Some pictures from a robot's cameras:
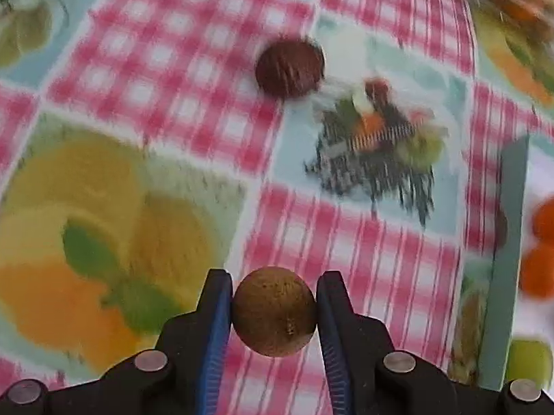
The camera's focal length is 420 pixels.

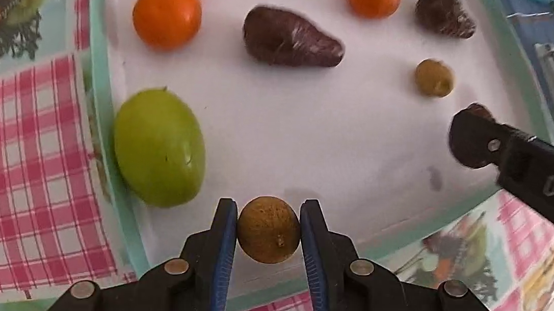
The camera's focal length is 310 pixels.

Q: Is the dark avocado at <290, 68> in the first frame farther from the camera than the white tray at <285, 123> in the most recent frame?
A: Yes
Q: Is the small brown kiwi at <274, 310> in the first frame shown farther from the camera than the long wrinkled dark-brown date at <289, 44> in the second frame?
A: No
